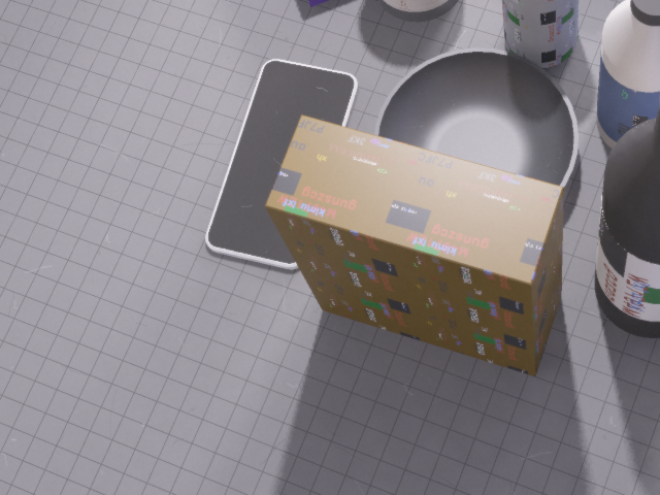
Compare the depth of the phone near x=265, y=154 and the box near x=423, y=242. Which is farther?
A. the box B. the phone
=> B. the phone
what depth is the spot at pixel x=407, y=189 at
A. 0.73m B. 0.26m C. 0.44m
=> A. 0.73m
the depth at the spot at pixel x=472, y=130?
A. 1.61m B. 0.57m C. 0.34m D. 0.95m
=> D. 0.95m
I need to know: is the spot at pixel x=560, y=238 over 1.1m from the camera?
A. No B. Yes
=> A. No
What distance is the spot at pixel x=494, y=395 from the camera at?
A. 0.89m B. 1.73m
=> A. 0.89m
